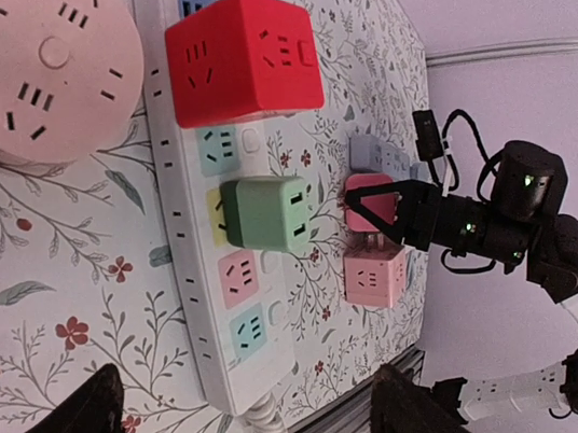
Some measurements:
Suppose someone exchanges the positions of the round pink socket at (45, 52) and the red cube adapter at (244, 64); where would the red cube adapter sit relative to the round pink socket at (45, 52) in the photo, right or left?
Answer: left
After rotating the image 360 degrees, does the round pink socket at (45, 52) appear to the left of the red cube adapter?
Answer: yes
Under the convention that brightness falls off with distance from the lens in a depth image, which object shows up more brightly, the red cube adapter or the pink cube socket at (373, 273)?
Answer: the red cube adapter
